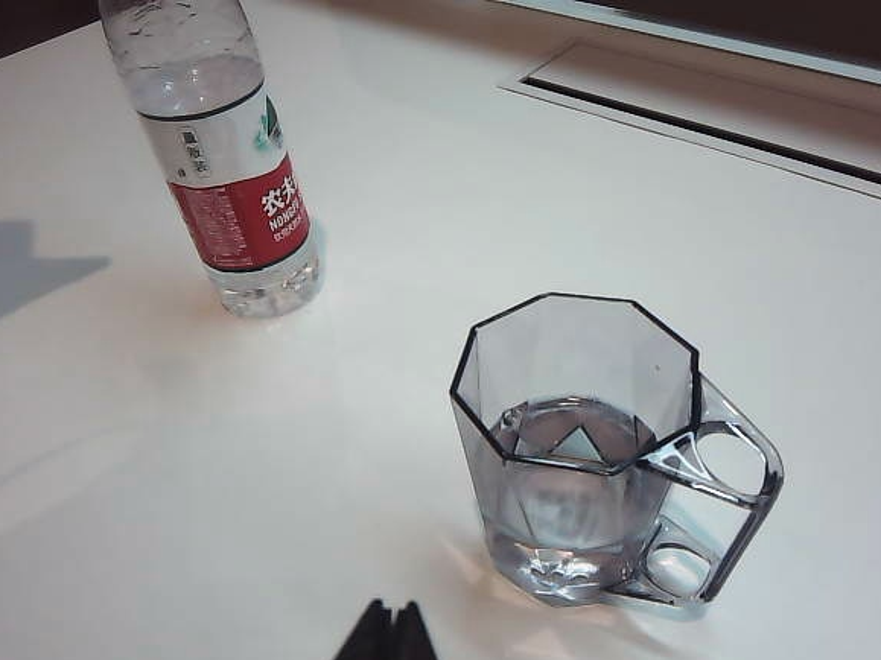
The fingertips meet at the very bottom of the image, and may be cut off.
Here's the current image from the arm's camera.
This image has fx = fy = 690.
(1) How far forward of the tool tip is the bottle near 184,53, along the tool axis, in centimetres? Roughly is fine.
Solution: Roughly 26 cm ahead of the tips.
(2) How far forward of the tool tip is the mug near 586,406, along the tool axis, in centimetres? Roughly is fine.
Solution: Roughly 17 cm ahead of the tips.
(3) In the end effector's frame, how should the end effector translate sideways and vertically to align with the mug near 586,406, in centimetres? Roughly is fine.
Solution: Move the gripper 6 cm to the right and 8 cm down.
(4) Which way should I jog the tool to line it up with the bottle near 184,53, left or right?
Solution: Left, as far as I can tell.
